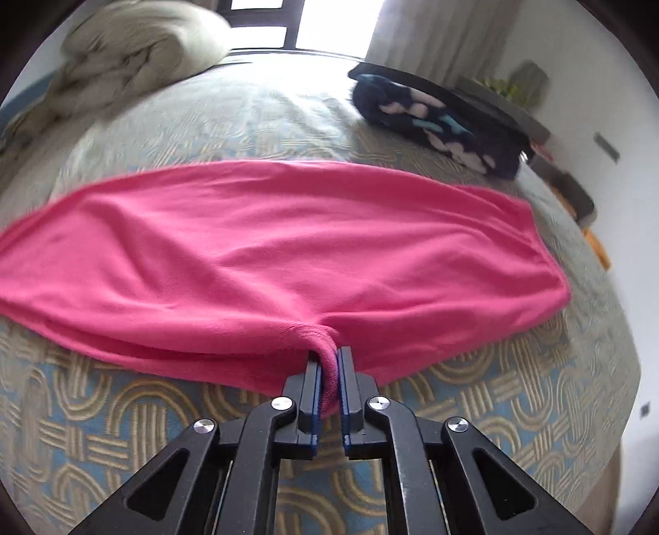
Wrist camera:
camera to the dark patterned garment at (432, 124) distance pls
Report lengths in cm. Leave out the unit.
29.1
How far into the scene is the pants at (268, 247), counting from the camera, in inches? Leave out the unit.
6.1
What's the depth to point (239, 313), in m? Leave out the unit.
0.125
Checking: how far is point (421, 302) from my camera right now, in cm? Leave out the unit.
14.9
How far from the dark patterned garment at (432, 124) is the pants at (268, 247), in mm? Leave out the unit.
315
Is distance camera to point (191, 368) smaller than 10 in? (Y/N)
Y
